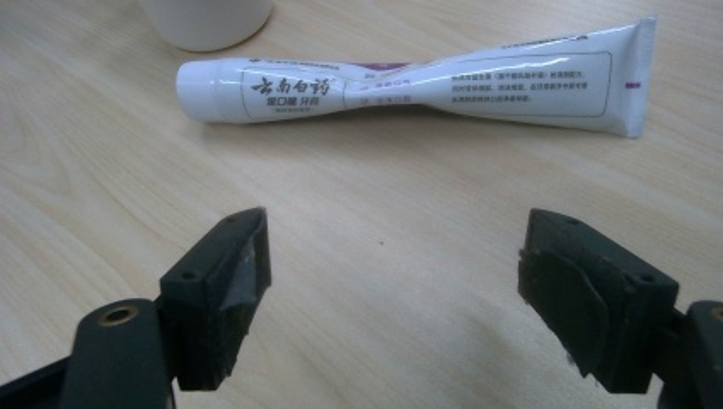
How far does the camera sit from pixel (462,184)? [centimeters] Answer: Roughly 15.2 cm from the viewpoint.
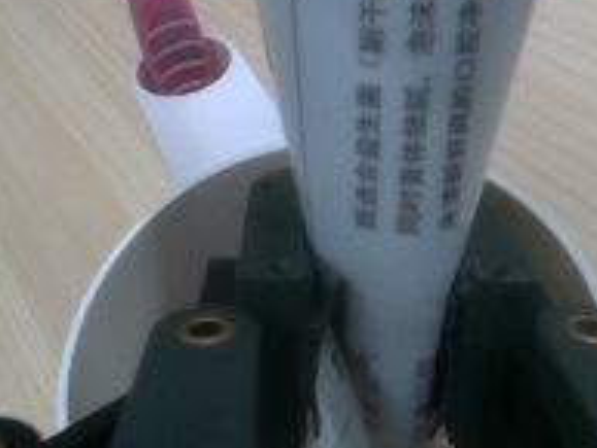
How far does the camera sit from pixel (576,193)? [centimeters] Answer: Roughly 22.7 cm from the viewpoint.
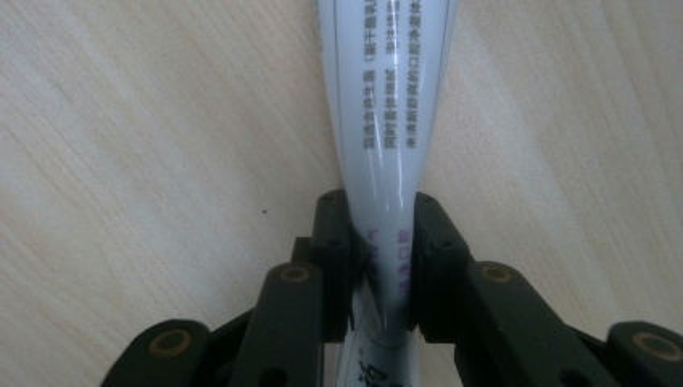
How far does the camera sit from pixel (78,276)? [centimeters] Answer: Roughly 11.6 cm from the viewpoint.
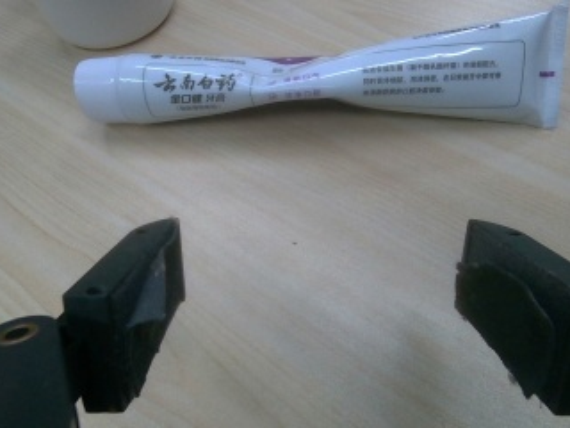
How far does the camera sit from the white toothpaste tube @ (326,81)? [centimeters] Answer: Roughly 14.7 cm from the viewpoint.
